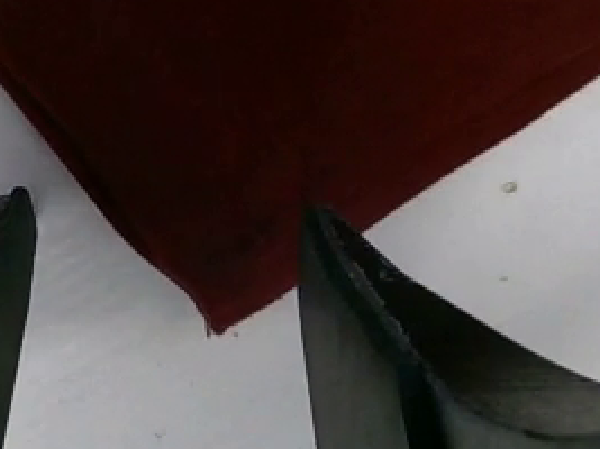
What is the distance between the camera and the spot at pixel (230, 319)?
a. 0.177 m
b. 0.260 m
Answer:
a
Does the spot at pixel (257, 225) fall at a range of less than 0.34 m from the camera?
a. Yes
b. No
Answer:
a
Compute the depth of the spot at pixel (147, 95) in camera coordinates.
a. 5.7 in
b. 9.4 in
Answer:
a
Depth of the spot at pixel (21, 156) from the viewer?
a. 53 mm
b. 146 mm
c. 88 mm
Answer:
b
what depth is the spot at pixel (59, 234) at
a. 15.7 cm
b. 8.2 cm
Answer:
a
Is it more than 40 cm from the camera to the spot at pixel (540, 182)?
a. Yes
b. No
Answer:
b
